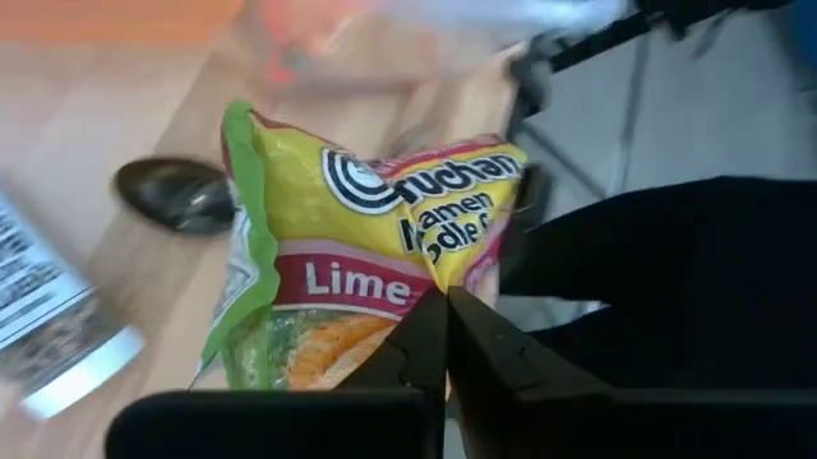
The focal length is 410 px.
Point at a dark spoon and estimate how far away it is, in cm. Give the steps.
Position in the image: (176, 198)
Endpoints: (165, 227), (184, 158)
Apparent span = √((184 - 165)² + (227 - 158)²) = 72 px
Actual span ≈ 4.1 cm
Depth = focal length × actual span / apparent span = 410 × 4.1 / 72 = 23.3 cm
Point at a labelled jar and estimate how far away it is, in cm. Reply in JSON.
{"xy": [46, 324], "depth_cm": 16.3}
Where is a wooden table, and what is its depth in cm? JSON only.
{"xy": [115, 115], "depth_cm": 21.6}
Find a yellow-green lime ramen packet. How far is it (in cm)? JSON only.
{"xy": [364, 249], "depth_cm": 10.4}
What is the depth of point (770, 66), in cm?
323.4
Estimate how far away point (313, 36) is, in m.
0.238
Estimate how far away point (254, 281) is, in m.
0.098
